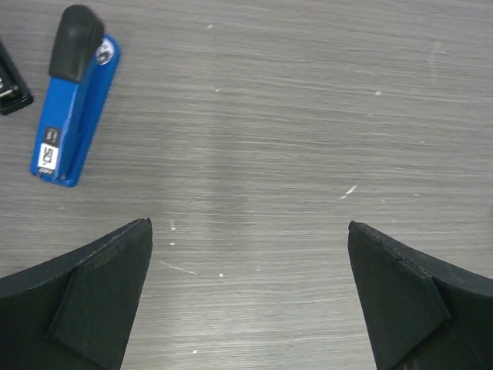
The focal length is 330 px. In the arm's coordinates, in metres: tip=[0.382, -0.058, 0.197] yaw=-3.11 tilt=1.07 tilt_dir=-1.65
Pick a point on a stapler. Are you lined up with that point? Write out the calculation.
Stapler: at (85, 53)
Spot straight below the gripper: (215, 239)
Offset right in the image ≈ -0.114 m
Offset up in the image ≈ 0.148 m
Image right, in the arm's axes = (cos(yaw), sin(yaw)) = (cos(-3.11), sin(-3.11)) = (-1.000, -0.032)
Image up, in the arm's axes = (-sin(yaw), cos(yaw)) = (0.032, -1.000)
Move = offset right * image right + offset up * image up = -0.114 * (-1.000, -0.032) + 0.148 * (0.032, -1.000) = (0.119, -0.144) m
New position = tip + move = (0.382, -0.058) + (0.119, -0.144) = (0.501, -0.202) m
Length of the move = sqrt(0.119^2 + (-0.144)^2) = 0.187 m
Lined up (within 0.02 m)? 0.187 >= 0.02, so no
